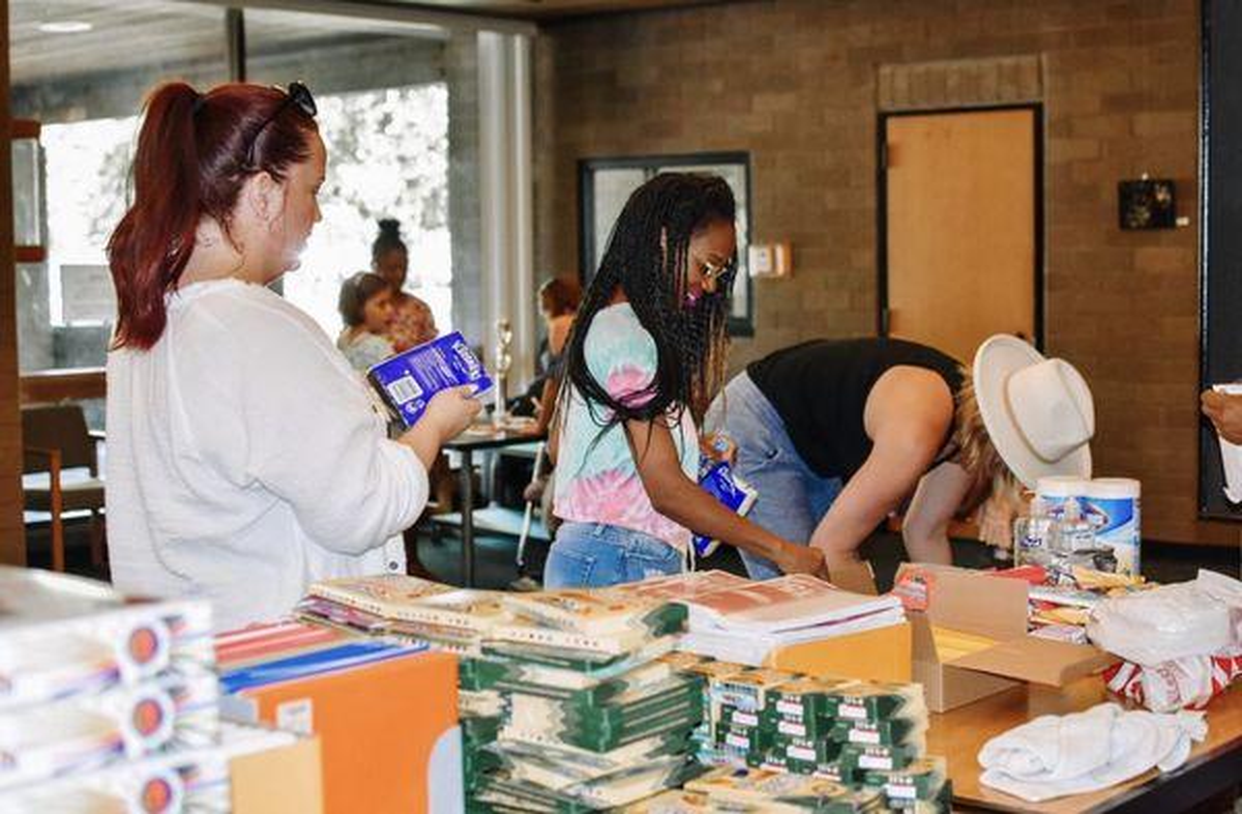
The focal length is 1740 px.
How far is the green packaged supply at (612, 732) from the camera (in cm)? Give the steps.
Opposite edges: (502, 731), (697, 724)
True span: about 18.9 cm
Span in the image = sqrt((697 - 502)^2 + (731 - 724)^2) = 195 px
Depth = focal length * true span / span in the image = 1740 * 18.9 / 195 = 168.6 cm
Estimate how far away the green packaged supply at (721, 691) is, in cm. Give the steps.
Opposite edges: (685, 670), (755, 670)
True span: about 7.4 cm
Span in the image = 755 - 685 = 70 px
Depth = focal length * true span / span in the image = 1740 * 7.4 / 70 = 183.9 cm
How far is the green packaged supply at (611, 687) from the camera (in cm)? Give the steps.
Opposite edges: (495, 687), (700, 681)
True span: about 19.9 cm
Span in the image = sqrt((700 - 495)^2 + (687 - 681)^2) = 205 px
Depth = focal length * true span / span in the image = 1740 * 19.9 / 205 = 168.9 cm
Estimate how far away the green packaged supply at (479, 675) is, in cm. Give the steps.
Opposite edges: (458, 672), (506, 672)
True span: about 4.8 cm
Span in the image = 506 - 458 = 48 px
Depth = focal length * true span / span in the image = 1740 * 4.8 / 48 = 174.0 cm
